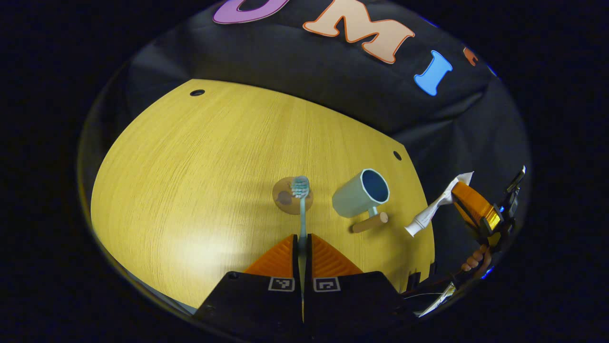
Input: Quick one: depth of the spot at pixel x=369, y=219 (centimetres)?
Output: 23.1 centimetres
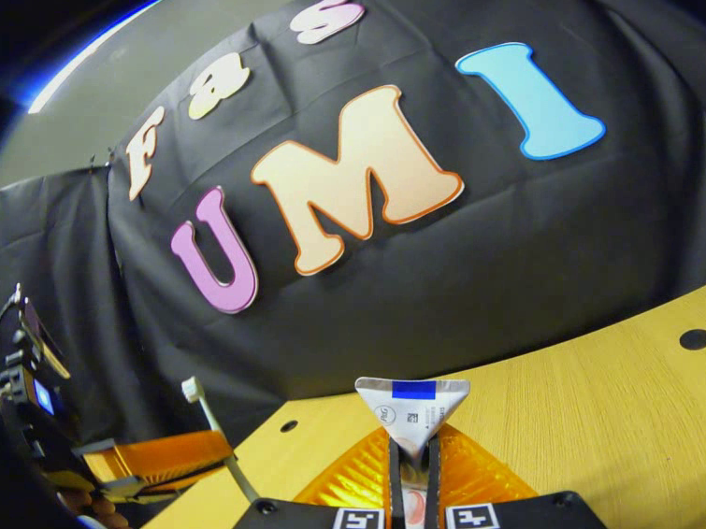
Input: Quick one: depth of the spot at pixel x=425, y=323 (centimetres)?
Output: 53.0 centimetres
